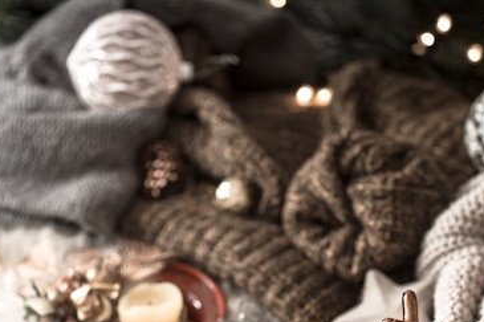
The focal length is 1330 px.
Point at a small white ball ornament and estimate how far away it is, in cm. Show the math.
Pixel: (125, 62)
Endpoints: (66, 66), (181, 58)
Apparent span = √((181 − 66)² + (66 − 58)²) = 115 px
Real span ≈ 9.4 cm
Depth = focal length × real span ÷ apparent span = 1330 × 9.4 ÷ 115 = 108.7 cm
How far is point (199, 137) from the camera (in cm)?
112.9
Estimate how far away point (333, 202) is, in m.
0.98
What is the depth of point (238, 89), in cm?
125.1
